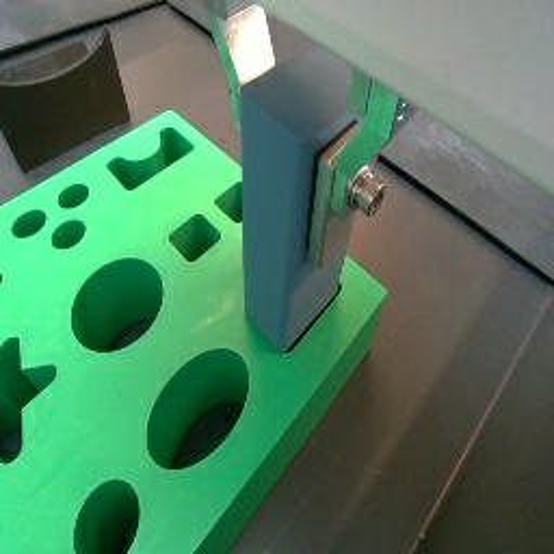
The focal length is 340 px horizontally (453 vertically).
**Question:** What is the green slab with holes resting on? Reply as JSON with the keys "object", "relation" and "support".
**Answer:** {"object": "green slab with holes", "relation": "on", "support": "dark flat surface"}

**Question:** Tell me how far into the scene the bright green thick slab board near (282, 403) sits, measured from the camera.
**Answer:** 0.169 meters

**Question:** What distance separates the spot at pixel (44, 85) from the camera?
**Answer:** 0.321 meters

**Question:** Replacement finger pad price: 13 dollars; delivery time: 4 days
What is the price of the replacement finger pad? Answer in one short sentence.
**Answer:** The replacement finger pad costs 13 dollars.

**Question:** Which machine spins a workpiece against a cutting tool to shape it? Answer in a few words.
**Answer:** A lathe

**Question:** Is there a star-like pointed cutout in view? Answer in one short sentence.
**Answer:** Yes, there is a star-like pointed cutout partly in view.

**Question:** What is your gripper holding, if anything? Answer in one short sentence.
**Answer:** My gripper is holding a tall blue block.

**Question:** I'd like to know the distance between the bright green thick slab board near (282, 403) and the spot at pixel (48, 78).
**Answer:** 0.329 meters

